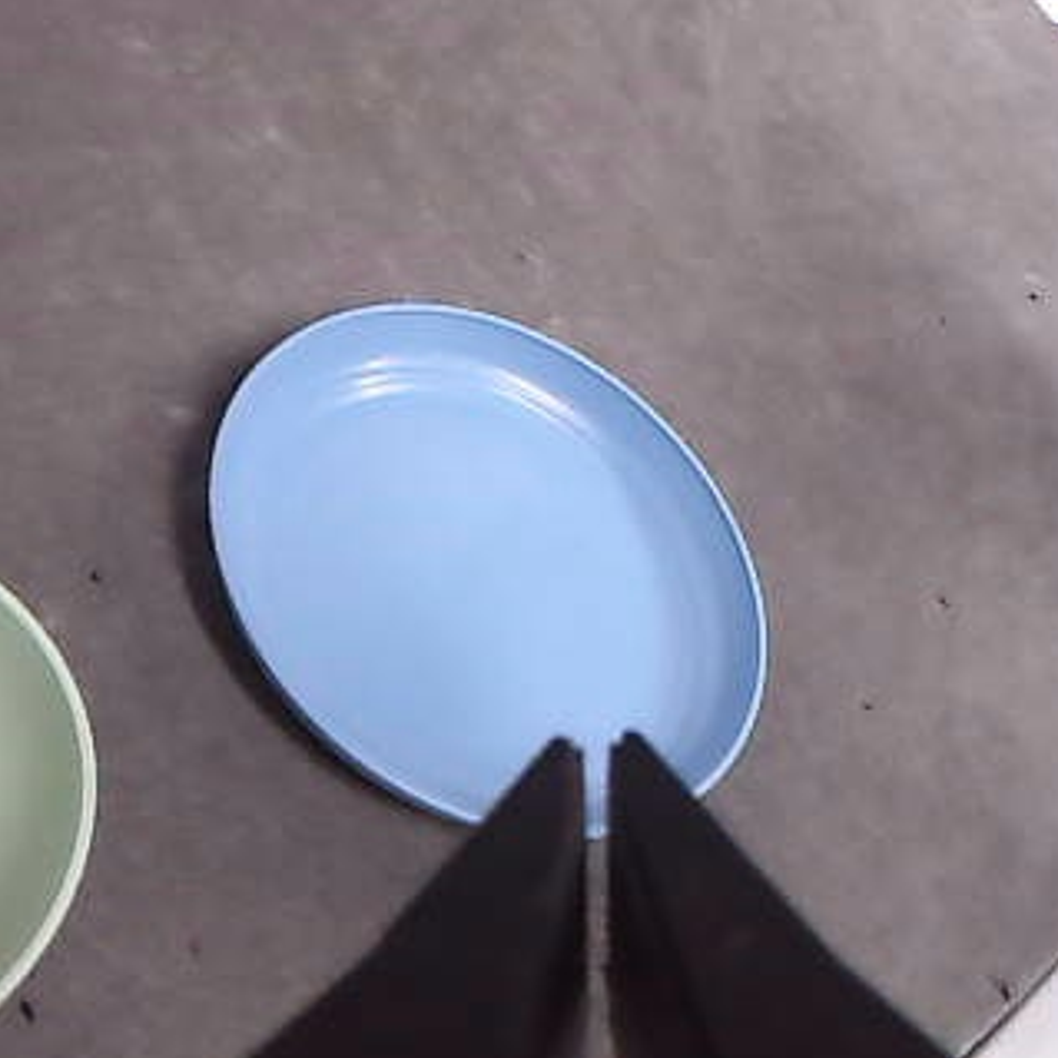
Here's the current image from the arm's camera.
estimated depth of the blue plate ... 505 millimetres
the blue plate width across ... 197 millimetres
